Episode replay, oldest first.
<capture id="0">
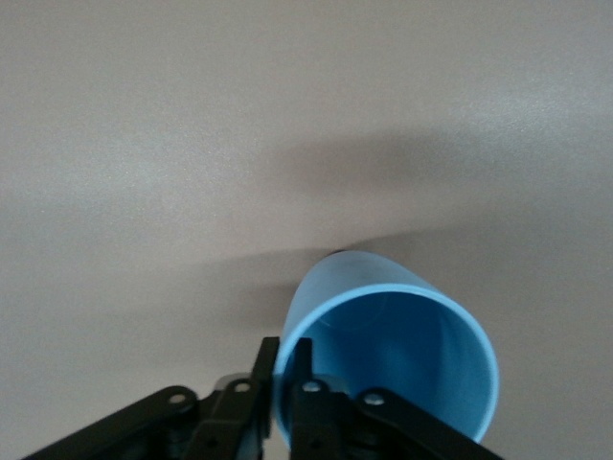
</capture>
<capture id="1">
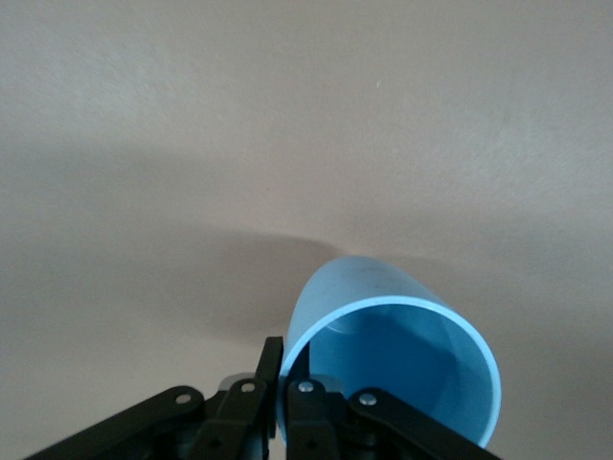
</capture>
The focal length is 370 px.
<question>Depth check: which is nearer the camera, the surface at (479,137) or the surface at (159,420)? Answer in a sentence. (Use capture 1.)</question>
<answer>The surface at (159,420) is the nearer one.</answer>
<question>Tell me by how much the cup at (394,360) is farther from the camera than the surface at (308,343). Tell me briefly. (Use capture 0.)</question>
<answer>Around 1.7 inches, I think.</answer>
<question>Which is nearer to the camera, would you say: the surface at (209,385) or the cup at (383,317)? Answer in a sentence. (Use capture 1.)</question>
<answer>Pretty sure it's the cup at (383,317).</answer>
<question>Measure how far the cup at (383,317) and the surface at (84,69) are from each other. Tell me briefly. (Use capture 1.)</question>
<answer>Around 9.5 inches.</answer>
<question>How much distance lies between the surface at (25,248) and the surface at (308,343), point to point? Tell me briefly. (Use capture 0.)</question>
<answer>Looks like 7.1 inches.</answer>
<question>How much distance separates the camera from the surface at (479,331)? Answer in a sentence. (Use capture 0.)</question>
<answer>The camera is 5.1 inches from the surface at (479,331).</answer>
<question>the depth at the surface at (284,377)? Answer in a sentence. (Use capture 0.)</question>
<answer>Its depth is about 5.2 inches.</answer>
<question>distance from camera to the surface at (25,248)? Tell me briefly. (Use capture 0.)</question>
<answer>Around 8.4 inches.</answer>
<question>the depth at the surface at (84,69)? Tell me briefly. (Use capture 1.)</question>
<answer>About 9.0 inches.</answer>
